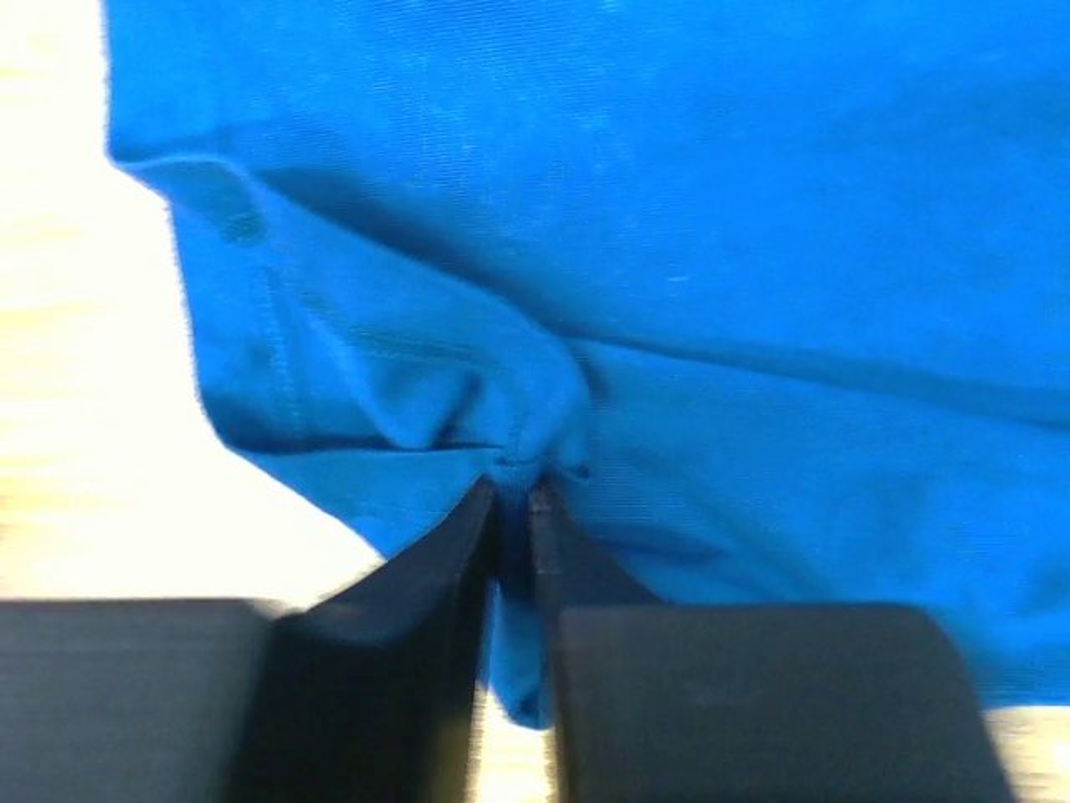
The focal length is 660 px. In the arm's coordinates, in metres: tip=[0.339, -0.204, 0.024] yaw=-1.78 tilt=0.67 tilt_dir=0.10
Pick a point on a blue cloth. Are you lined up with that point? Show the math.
Blue cloth: pixel (714, 263)
Spot straight below the gripper: (511, 491)
Error right in the picture ≈ 0.041 m
Error up in the picture ≈ 0.051 m
Picture right, in the arm's axes = (cos(yaw), sin(yaw)) = (cos(-1.78), sin(-1.78)) = (-0.208, -0.978)
Picture up, in the arm's axes = (-sin(yaw), cos(yaw)) = (0.978, -0.208)
Move = error right * picture right + error up * picture up = 0.041 * (-0.208, -0.978) + 0.051 * (0.978, -0.208) = (0.041, -0.051) m
Target = tip + move = (0.339, -0.204) + (0.041, -0.051) = (0.380, -0.255) m
Distance to move = sqrt(0.041^2 + (-0.051)^2) = 0.065 m
Lined up (within 0.02 m)? 0.065 >= 0.02, so no
